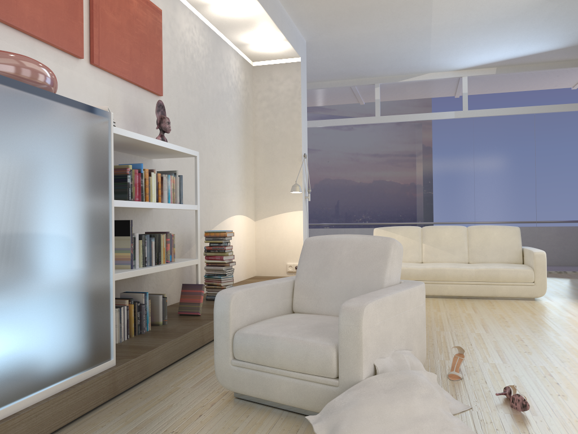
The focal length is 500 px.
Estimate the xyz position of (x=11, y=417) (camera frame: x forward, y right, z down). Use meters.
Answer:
(2.04, -1.13, 0.82)

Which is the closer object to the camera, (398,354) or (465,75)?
(398,354)

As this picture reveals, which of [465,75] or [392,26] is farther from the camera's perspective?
[465,75]

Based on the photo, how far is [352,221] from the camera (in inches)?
583

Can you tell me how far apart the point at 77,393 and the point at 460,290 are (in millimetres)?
4646

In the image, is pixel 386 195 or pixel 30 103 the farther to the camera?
pixel 386 195

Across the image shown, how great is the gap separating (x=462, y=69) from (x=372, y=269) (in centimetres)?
712

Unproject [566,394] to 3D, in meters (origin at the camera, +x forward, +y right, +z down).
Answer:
(2.69, 1.49, 0.95)

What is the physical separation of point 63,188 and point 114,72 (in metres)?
1.82

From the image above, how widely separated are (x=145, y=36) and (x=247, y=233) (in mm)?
3183

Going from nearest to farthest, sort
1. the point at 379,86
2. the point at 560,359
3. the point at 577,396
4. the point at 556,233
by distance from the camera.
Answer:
the point at 577,396 → the point at 560,359 → the point at 556,233 → the point at 379,86

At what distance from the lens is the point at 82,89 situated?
11.7 ft

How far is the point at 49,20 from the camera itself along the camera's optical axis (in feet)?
10.5

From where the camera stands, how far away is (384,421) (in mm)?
2035

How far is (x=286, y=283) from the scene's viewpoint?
310 cm

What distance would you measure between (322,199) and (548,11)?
861 centimetres

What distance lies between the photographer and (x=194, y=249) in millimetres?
5275

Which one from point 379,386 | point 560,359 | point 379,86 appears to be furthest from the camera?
point 379,86

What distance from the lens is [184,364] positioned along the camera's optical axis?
10.9ft

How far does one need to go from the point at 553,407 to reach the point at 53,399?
240 centimetres

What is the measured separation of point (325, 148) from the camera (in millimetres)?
14460

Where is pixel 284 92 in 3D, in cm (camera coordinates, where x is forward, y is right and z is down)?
(708, -7, -175)

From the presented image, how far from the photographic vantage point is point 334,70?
29.0 feet
